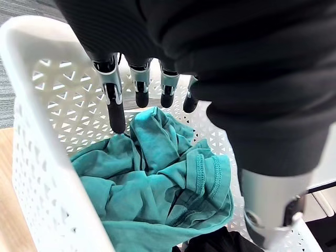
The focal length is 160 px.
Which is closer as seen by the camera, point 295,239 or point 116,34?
point 116,34

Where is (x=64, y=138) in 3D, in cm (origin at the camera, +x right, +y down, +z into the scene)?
(-9.6, 0.7, 14.3)

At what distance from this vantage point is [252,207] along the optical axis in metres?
0.069

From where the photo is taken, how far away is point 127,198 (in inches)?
5.98

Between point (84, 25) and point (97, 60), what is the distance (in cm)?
2.3

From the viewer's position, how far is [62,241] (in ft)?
0.260

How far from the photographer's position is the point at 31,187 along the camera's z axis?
0.099 m

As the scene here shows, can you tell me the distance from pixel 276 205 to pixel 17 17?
0.128 m

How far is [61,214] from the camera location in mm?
76

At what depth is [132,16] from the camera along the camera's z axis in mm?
55

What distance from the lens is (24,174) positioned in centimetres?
10.4

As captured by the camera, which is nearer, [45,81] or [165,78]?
[45,81]

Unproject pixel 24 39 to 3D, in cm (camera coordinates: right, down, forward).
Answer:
(-6.4, -4.0, 6.9)

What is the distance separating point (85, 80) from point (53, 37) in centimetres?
3.4

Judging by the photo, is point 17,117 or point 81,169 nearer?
point 17,117

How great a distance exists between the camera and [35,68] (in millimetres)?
81

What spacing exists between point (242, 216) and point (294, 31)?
0.878 feet
